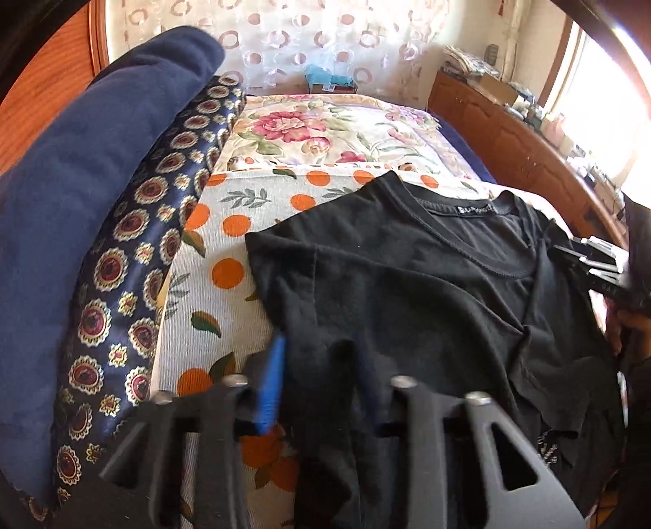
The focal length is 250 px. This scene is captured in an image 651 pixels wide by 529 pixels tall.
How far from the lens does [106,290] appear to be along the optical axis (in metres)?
0.062

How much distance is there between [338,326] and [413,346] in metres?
0.043

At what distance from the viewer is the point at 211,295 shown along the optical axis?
0.132 m

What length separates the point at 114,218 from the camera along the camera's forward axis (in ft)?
0.240

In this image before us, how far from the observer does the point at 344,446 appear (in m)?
0.088

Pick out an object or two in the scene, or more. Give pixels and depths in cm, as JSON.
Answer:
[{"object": "orange-print towel", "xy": [228, 228], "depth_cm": 15.8}]

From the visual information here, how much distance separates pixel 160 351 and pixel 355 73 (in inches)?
77.45

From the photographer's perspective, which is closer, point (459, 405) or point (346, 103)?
point (459, 405)

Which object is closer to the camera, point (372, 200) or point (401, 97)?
point (372, 200)

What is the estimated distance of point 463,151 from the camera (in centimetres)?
88.5

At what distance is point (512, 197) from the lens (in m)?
0.228

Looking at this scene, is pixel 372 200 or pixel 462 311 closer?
pixel 462 311

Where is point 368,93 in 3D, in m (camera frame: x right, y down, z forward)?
(0.365, -1.344, 1.497)

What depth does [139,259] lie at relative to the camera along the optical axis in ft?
0.242

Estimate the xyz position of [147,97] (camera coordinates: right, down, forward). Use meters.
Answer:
(-0.083, -0.084, 0.076)

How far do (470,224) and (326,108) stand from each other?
93.7 centimetres

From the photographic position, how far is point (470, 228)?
0.619 ft

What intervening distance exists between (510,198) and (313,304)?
277mm
